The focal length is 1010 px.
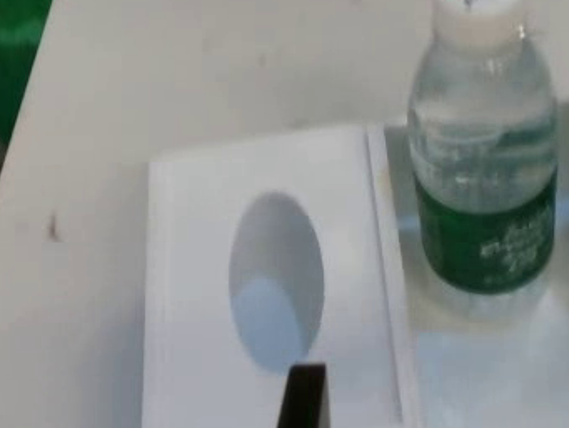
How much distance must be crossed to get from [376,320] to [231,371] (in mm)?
61

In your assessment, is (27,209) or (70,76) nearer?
(27,209)

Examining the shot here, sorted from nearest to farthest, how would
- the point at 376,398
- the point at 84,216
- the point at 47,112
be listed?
1. the point at 376,398
2. the point at 84,216
3. the point at 47,112

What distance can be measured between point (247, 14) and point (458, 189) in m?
0.288

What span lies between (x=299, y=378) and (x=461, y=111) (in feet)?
0.728

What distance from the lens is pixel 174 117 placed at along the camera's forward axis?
59.7 centimetres

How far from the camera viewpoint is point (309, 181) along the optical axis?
450mm

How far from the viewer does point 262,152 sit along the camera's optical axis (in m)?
0.464

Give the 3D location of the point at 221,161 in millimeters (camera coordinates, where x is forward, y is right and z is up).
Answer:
(466, -29, 24)

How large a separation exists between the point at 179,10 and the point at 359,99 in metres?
0.145

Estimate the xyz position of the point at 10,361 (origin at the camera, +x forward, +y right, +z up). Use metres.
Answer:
(0.515, -0.135, -0.073)

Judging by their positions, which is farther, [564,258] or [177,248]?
[564,258]

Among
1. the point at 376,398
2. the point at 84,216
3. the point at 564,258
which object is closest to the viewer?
the point at 376,398

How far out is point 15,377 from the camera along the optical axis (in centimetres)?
50.9

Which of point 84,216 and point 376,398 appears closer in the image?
point 376,398

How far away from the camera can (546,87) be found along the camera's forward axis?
1.232ft

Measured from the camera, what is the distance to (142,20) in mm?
652

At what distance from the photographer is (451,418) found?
1.482 ft

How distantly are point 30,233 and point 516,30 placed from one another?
0.316 meters

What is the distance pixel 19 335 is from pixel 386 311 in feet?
0.698

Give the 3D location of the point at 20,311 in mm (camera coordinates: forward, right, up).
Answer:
(532, -134, -50)

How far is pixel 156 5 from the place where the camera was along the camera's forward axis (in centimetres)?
65.9

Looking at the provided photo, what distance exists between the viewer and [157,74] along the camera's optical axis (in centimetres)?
62.1
